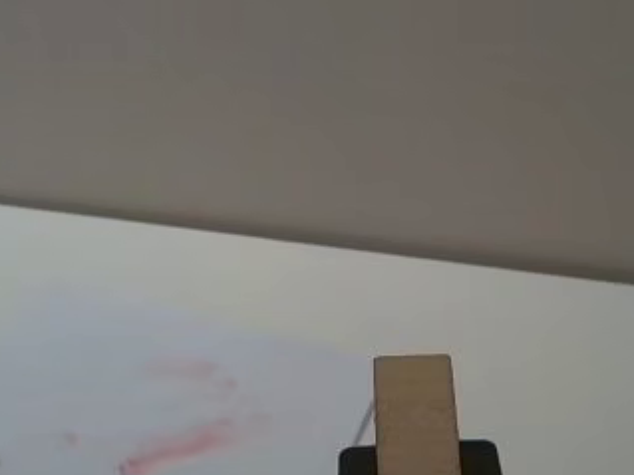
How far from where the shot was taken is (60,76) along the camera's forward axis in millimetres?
458

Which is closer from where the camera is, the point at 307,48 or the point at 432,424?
the point at 432,424

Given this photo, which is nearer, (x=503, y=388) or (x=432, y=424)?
(x=432, y=424)

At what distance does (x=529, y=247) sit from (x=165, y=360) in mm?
204

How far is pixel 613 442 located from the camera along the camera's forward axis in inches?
13.21

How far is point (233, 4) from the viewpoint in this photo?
1.267 ft

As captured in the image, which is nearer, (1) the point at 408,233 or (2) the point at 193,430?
(2) the point at 193,430

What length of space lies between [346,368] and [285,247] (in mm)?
104

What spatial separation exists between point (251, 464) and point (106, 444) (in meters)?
0.071

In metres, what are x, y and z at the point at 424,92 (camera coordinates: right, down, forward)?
(0.053, -0.071, 0.383)

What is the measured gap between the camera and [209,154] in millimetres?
459

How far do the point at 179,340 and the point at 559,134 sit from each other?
22.2 cm

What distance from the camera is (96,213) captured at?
0.526 m

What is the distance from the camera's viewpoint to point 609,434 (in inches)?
13.37

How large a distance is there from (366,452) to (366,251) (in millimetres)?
296

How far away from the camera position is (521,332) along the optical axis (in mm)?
392

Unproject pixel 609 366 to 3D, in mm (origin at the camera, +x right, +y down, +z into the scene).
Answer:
(142, 63, 367)

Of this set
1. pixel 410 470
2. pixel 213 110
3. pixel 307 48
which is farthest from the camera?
pixel 213 110

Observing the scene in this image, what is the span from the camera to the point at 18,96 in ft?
1.576

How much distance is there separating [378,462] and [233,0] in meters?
0.281

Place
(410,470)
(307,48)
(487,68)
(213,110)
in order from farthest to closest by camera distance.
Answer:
1. (213,110)
2. (307,48)
3. (487,68)
4. (410,470)

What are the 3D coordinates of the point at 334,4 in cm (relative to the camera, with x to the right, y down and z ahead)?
(0.9, -10.7, 36.7)

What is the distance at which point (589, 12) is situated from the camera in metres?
0.327
